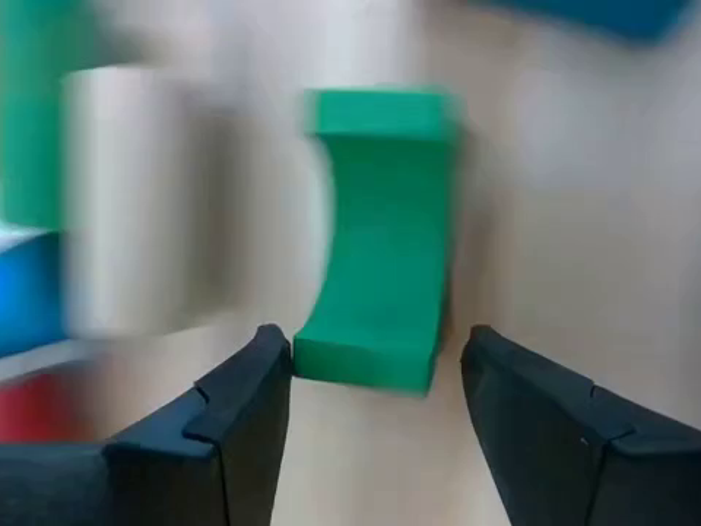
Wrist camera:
(1) How far is the spot at (x=57, y=85) located from the spot at (x=520, y=458)? Measure in metres.
Solution: About 0.132m
(2) If you measured straight from the spot at (x=333, y=139) to the green arch-shaped block seen at (x=378, y=241) with a ruler, what would you get? Measure in metres.
Solution: About 0.025m
(3) Depth of the green arch-shaped block seen at (x=378, y=241) from the viewer? Measure in metres.
Solution: About 0.108m
(4) Let me check the distance from the spot at (x=652, y=292) to the spot at (x=130, y=151). Measure in metres.
Solution: About 0.123m
(5) the depth at the spot at (x=383, y=335)? Measure in metres.
Solution: About 0.101m
(6) Out of the spot at (x=520, y=458) and the spot at (x=390, y=57), which is closer in?
Solution: The spot at (x=520, y=458)
(7) Give the depth of the spot at (x=652, y=292) relative to the camera. Measure in metres.
Solution: About 0.109m
